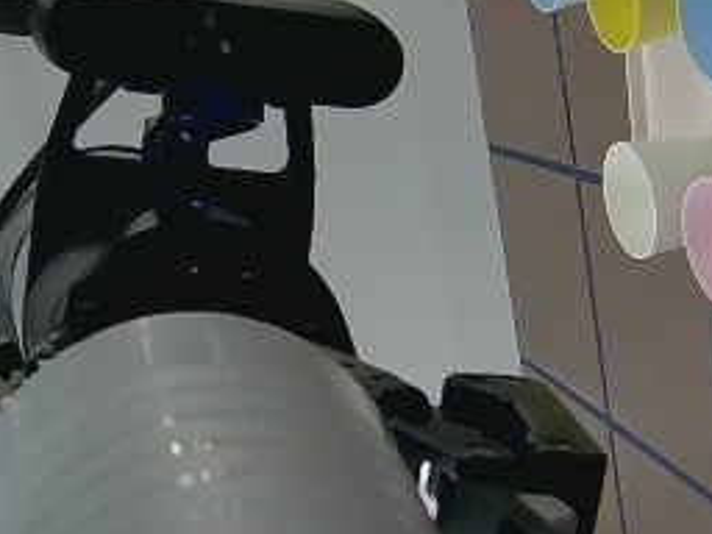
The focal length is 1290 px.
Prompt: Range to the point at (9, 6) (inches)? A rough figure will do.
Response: 13 in

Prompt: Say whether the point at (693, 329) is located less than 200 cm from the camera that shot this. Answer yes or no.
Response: Yes

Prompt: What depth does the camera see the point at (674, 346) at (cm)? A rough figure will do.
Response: 107 cm

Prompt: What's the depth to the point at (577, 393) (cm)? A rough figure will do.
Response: 131 cm

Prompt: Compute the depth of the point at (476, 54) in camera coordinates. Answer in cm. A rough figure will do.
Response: 137 cm

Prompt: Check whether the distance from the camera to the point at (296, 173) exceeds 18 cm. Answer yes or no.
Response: Yes

